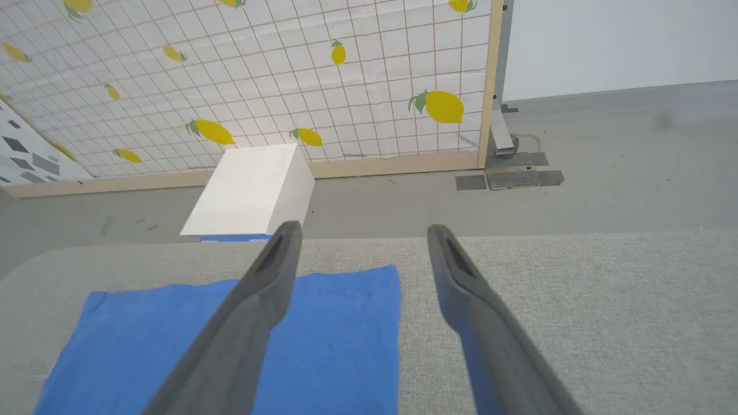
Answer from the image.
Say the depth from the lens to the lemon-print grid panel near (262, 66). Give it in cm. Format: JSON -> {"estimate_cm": 65.6}
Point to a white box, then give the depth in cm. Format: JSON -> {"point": [250, 190], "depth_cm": 74.2}
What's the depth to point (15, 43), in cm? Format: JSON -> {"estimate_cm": 63.9}
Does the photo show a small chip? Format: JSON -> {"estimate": false}
